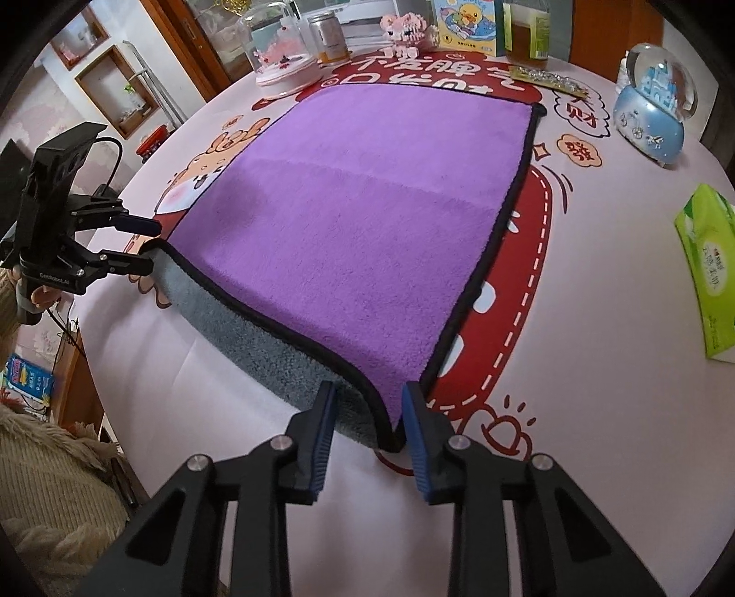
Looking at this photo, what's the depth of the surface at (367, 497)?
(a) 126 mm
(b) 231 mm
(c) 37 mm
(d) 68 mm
(a) 126 mm
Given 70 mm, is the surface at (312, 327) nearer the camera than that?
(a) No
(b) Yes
(a) No
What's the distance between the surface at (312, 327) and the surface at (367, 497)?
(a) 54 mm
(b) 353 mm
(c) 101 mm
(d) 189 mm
(c) 101 mm
